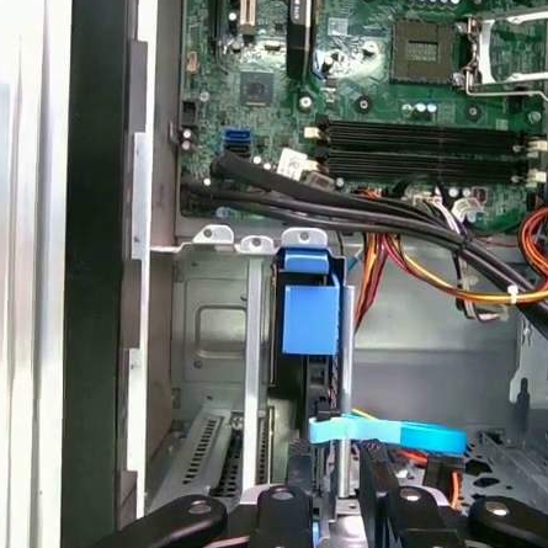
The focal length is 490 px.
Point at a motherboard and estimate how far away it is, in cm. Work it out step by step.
Location: (324, 73)
Edge pixels: (181, 83), (542, 98)
Apparent span = sqrt((542 - 181)^2 + (98 - 83)^2) = 361 px
Real span: about 24.4 cm
Distance = focal length * real span / apparent span = 490 * 24.4 / 361 = 33.1 cm
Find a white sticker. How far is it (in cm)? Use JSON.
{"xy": [291, 165], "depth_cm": 25.5}
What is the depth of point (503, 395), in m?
0.354
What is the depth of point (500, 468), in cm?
30.3
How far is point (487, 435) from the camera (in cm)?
34.4
